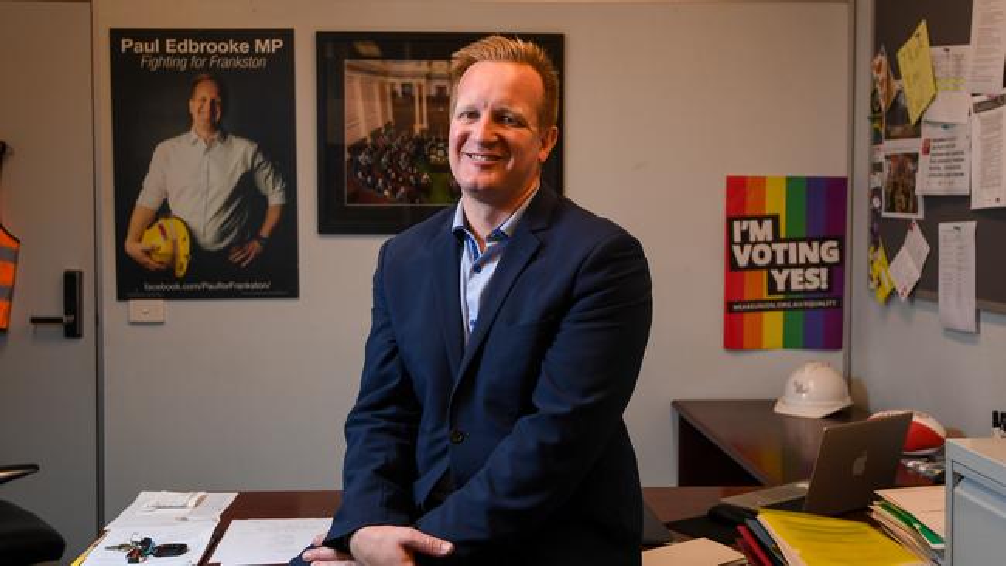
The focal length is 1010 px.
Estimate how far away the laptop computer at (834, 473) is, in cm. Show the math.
Edges: (724, 500), (910, 414)
True size: about 41.6 cm
Apparent size = sqrt((910 - 724)^2 + (500 - 414)^2) = 205 px
Depth = focal length * true size / apparent size = 1010 * 41.6 / 205 = 205.0 cm
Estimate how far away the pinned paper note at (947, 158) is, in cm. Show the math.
Edges: (943, 122), (943, 196)
True size: about 20.5 cm
Apparent size = 196 - 122 = 74 px
Depth = focal length * true size / apparent size = 1010 * 20.5 / 74 = 279.8 cm
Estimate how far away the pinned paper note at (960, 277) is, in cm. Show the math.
Edges: (957, 221), (958, 332)
True size: about 30.6 cm
Apparent size = sqrt((958 - 957)^2 + (332 - 221)^2) = 111 px
Depth = focal length * true size / apparent size = 1010 * 30.6 / 111 = 278.4 cm
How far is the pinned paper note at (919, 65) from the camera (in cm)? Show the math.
Edges: (925, 20), (912, 123)
True size: about 30.9 cm
Apparent size = sqrt((925 - 912)^2 + (123 - 20)^2) = 104 px
Depth = focal length * true size / apparent size = 1010 * 30.9 / 104 = 300.1 cm
